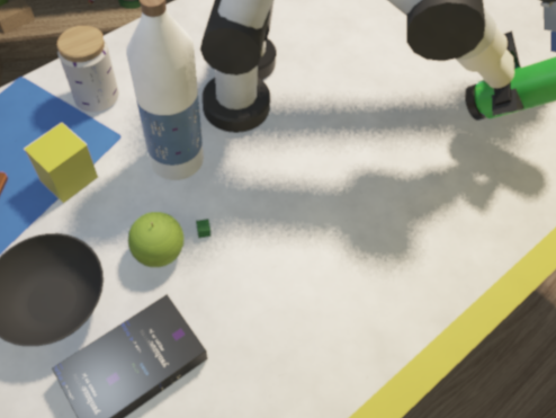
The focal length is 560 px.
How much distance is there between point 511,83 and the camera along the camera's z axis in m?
0.83

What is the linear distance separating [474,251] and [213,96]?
1.541 ft

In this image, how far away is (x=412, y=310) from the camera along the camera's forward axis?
31.07 inches

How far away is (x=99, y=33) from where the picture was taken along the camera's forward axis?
0.86 m

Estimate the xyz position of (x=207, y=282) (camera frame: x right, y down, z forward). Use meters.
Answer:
(-0.100, 0.103, 0.791)

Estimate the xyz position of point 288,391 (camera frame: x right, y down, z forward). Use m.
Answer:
(0.012, 0.228, 0.720)

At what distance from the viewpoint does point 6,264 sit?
0.74 metres

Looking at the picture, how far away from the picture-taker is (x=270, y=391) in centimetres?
71.9

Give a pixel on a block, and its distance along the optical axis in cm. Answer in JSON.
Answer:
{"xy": [62, 162], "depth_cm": 78.3}

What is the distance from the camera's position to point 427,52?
2.323ft

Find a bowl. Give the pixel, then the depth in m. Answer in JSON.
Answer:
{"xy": [42, 290], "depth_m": 0.763}

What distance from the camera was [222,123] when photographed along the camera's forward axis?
916mm

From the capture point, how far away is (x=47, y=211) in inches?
32.86
